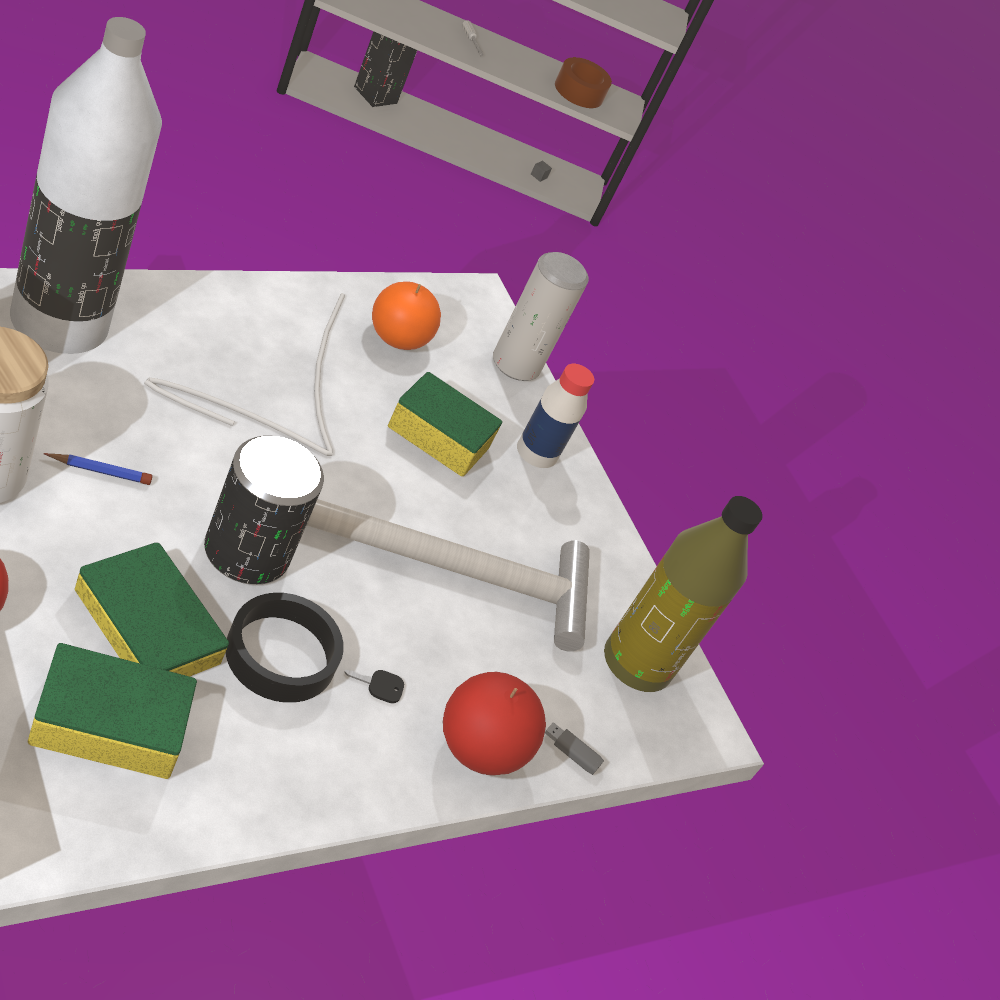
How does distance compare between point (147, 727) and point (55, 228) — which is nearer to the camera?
point (147, 727)

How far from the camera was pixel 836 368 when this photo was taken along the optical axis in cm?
349.2

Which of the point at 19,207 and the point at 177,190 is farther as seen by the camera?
the point at 177,190

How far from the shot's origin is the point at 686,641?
1.35 meters

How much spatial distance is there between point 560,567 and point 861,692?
1.54 metres

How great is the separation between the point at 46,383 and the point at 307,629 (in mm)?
286

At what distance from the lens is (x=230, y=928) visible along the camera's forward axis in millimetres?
2101

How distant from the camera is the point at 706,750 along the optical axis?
1.38 meters

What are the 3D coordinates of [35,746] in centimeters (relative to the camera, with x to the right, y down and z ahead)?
(-33.4, 17.8, 114.5)

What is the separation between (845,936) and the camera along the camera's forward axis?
2460 millimetres

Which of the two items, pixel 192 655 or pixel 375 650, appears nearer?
pixel 192 655

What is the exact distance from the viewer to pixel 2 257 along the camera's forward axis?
2.78 meters

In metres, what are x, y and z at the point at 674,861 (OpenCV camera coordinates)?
(0.267, 0.554, 2.438)

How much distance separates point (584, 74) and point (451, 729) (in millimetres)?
2446

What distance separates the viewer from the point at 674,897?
2.39 m

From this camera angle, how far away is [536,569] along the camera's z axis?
141.6 centimetres

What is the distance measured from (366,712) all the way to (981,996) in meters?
1.60
